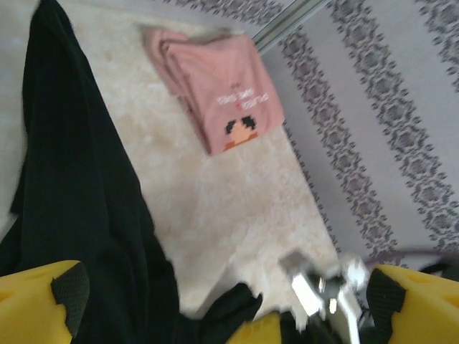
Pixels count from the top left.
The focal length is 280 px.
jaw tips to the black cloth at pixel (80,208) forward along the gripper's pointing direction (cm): 17.5
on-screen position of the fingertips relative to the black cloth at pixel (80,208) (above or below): below
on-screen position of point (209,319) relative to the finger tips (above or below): below
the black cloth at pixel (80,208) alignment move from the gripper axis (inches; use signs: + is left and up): [6.0, -3.4]
